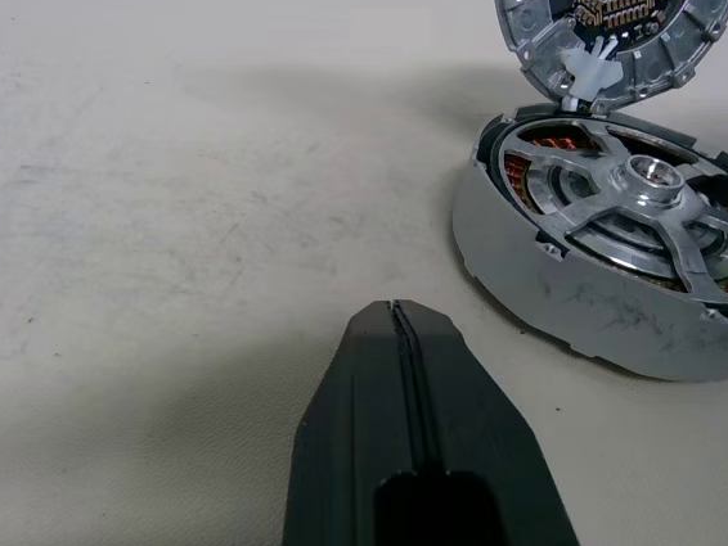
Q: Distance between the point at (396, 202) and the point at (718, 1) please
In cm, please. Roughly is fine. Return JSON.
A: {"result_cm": 11}
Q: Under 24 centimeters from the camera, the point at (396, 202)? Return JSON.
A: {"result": true}
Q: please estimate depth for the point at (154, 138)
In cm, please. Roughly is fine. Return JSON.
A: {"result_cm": 17}
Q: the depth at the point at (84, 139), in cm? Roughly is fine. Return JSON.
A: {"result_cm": 16}
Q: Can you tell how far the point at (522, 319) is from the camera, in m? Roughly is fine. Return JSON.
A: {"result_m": 0.13}
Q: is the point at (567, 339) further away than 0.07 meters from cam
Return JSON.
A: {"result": true}
